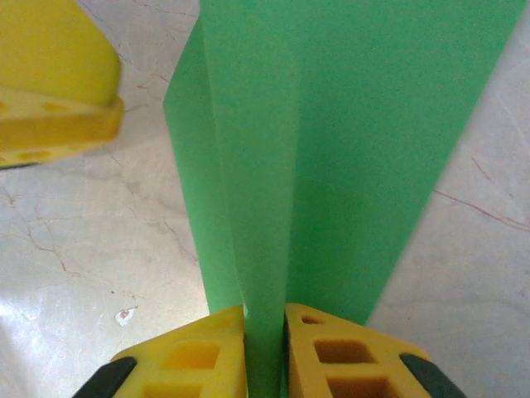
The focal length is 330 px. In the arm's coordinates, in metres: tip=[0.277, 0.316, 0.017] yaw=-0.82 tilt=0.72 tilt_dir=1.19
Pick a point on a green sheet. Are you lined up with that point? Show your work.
Green sheet: at (348, 124)
Where the gripper would land if lowered vertically: (266, 322)
Offset right in the picture ≈ 0.026 m
Offset up in the picture ≈ 0.056 m
Picture right, in the arm's axes = (cos(yaw), sin(yaw)) = (cos(-0.82), sin(-0.82)) = (0.682, -0.731)
Picture up, in the arm's axes = (-sin(yaw), cos(yaw)) = (0.731, 0.682)
Move = offset right · picture right + offset up · picture up = 0.026 · (0.682, -0.731) + 0.056 · (0.731, 0.682) = (0.059, 0.019) m
New position = tip + move = (0.277, 0.316) + (0.059, 0.019) = (0.336, 0.335) m
Distance to move = √(0.059² + 0.019²) = 0.062 m
Lined up (within 0.02 m)? 0.062 ≥ 0.02, so no
